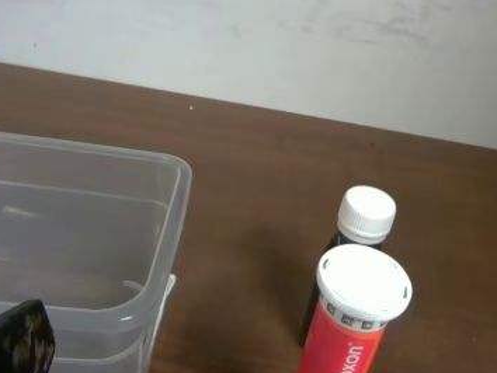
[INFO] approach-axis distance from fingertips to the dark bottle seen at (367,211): 0.139 m
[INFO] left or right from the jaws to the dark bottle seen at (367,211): right
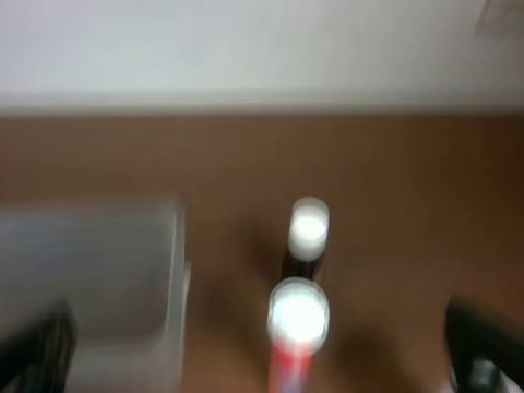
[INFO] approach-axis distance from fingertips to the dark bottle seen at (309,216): 0.180 m
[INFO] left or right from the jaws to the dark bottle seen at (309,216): right
